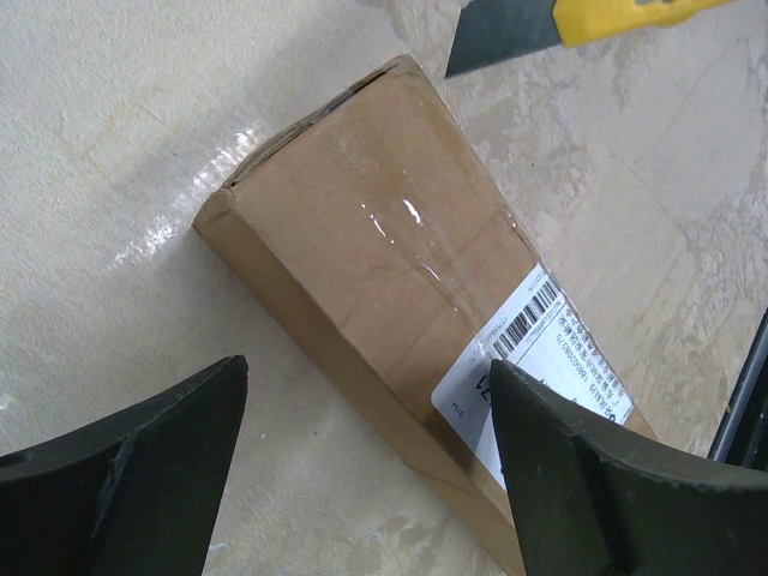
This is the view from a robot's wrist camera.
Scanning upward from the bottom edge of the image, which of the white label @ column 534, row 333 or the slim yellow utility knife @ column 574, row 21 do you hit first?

The white label

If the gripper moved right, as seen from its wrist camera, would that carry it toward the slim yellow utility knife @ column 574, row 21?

Yes

